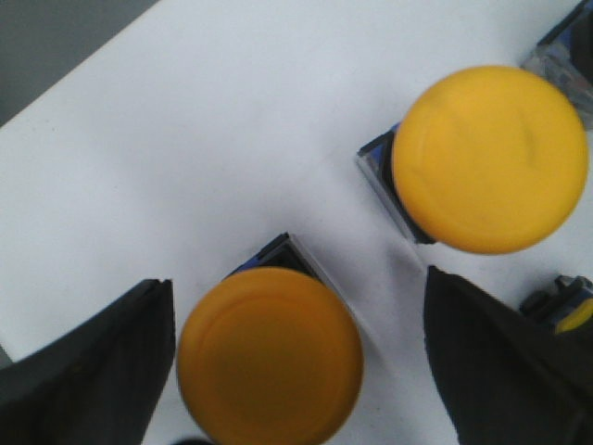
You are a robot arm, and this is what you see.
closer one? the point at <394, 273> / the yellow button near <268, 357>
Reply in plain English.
I'd say the yellow button near <268, 357>.
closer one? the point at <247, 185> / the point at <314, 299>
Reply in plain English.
I'd say the point at <314, 299>.
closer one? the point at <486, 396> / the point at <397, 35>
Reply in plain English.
I'd say the point at <486, 396>.
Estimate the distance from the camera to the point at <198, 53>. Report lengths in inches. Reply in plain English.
6.6 inches, roughly.
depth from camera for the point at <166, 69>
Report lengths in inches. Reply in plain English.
Looks like 6.7 inches.
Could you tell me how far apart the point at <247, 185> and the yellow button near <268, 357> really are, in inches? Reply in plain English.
About 3.4 inches, straight-line.
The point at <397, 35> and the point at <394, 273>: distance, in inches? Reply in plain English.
Around 3.4 inches, point to point.
